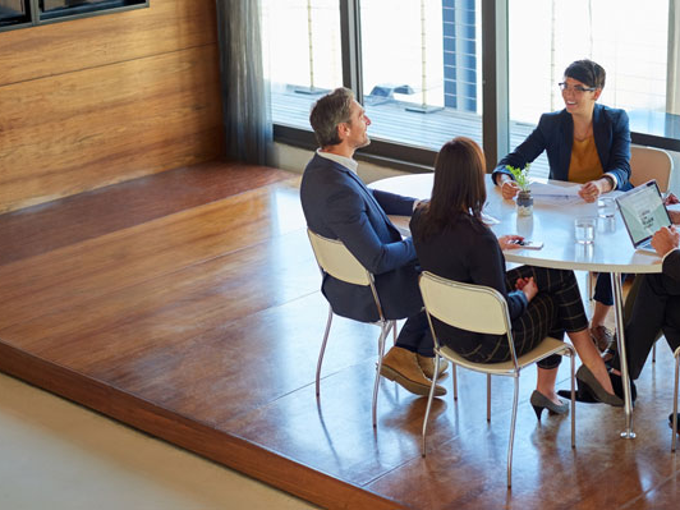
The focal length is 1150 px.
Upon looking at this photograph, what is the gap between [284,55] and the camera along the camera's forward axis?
797 cm

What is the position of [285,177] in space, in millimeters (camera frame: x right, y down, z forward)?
(-364, -523, 7731)

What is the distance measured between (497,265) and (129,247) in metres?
3.25

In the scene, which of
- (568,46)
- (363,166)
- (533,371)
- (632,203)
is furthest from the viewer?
(363,166)

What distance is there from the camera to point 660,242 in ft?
12.3

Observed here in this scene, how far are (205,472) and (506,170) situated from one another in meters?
1.75

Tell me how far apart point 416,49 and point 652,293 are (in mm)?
3520

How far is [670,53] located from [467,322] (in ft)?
8.78

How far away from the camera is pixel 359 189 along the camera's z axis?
4152 mm

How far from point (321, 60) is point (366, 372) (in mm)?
3551

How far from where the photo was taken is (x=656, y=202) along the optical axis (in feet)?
13.1

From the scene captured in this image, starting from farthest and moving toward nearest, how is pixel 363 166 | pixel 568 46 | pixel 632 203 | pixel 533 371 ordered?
pixel 363 166
pixel 568 46
pixel 533 371
pixel 632 203

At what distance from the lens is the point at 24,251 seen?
6467 mm

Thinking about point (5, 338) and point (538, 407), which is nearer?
point (538, 407)

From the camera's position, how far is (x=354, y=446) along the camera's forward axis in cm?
405

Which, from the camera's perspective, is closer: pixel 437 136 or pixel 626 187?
pixel 626 187

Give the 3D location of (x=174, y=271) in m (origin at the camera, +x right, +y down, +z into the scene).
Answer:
(-0.86, 0.09, 5.99)

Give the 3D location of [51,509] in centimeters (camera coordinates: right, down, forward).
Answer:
(-101, 90, 408)

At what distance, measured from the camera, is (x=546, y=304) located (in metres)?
3.90

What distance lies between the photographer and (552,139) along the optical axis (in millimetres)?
4938

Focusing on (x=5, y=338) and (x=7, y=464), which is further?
(x=5, y=338)

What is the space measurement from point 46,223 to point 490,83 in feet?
9.09

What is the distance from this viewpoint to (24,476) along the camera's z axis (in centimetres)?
431
